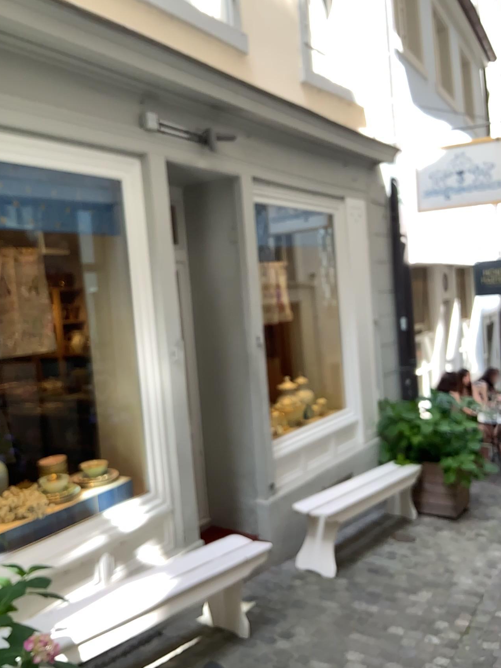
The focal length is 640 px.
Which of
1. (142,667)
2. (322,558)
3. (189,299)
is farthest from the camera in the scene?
(189,299)

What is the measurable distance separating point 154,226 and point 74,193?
1.58 ft

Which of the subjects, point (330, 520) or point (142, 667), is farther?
point (330, 520)

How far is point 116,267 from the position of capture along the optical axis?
3709 mm

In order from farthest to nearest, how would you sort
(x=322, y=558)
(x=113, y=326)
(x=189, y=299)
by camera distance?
(x=189, y=299) > (x=322, y=558) > (x=113, y=326)

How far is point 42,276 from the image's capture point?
3.50 m

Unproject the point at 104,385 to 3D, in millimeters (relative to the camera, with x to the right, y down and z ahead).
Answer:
(-874, 306, 3814)

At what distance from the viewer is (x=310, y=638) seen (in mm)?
3384

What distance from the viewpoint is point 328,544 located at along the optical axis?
434 cm

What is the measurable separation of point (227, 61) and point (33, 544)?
307 centimetres

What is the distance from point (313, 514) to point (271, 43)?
344 cm

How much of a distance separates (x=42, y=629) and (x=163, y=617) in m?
0.70

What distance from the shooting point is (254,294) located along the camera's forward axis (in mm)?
4408

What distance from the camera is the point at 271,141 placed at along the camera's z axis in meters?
4.73

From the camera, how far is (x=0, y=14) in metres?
2.58

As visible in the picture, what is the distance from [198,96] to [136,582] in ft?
8.92

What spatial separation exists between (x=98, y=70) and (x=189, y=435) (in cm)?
250

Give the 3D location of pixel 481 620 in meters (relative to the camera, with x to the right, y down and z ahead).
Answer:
(1.32, 1.64, 3.68)

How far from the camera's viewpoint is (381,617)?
12.0 feet

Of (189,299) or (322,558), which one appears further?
(189,299)

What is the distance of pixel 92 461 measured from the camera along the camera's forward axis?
12.4 feet

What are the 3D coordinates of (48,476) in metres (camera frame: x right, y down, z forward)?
(-1.10, 0.78, 3.47)
